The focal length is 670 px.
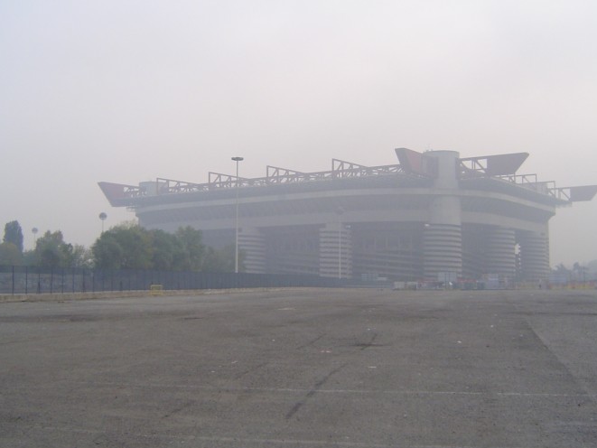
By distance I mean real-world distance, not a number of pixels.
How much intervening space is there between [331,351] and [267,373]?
10.2 ft

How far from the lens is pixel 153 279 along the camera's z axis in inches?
2409

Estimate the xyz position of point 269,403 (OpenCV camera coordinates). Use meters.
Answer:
(-0.38, 2.38, 8.93)

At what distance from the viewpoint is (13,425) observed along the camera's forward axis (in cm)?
777

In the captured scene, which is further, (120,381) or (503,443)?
(120,381)

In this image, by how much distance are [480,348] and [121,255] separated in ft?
195

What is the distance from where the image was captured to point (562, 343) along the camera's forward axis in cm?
1560

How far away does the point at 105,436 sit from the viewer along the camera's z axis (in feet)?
23.9

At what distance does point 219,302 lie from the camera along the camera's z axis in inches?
1640

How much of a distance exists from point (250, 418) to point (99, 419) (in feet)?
5.89

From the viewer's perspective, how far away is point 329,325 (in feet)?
68.5

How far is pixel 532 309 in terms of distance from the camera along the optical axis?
29.4 metres

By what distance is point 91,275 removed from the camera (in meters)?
52.5

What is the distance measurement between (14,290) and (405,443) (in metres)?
42.8

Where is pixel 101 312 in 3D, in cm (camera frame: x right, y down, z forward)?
(-836, 378, 2857)

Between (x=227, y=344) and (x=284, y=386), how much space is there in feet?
18.5

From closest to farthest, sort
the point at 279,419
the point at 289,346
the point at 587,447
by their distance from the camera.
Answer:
the point at 587,447 → the point at 279,419 → the point at 289,346

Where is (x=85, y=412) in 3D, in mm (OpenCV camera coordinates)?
(-2656, 2347, 8384)

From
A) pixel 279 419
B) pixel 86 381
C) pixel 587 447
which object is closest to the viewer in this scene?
pixel 587 447

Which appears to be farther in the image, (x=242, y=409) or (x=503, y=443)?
(x=242, y=409)

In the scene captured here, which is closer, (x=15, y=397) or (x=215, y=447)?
(x=215, y=447)

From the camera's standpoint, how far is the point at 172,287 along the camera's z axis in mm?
63783

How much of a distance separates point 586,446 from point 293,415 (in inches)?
129
